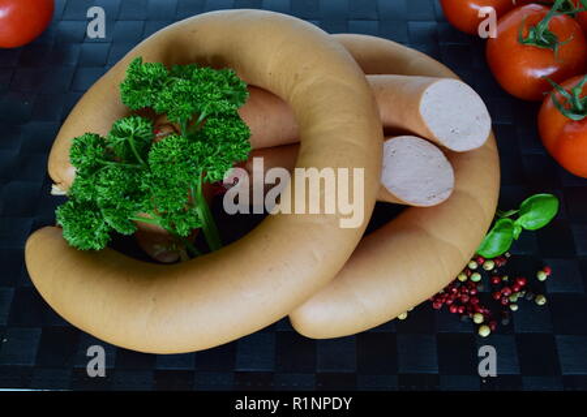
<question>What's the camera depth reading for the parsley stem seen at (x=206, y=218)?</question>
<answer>In camera coordinates, the parsley stem seen at (x=206, y=218) has a depth of 494 millimetres.</answer>
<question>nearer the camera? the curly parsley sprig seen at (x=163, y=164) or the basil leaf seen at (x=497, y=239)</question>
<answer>Depth-wise, of the curly parsley sprig seen at (x=163, y=164) and the basil leaf seen at (x=497, y=239), the nearer is the curly parsley sprig.</answer>
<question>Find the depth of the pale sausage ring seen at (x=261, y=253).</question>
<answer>The camera is separated from the pale sausage ring seen at (x=261, y=253) by 452 millimetres.</answer>
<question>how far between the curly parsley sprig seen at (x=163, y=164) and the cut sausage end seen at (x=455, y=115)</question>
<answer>The direct distance between the curly parsley sprig seen at (x=163, y=164) and the cut sausage end seen at (x=455, y=115) works out to 159 millimetres.</answer>
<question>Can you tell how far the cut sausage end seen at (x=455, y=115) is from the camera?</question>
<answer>Along the camera's viewing axis, the cut sausage end seen at (x=455, y=115) is 507 millimetres out.</answer>
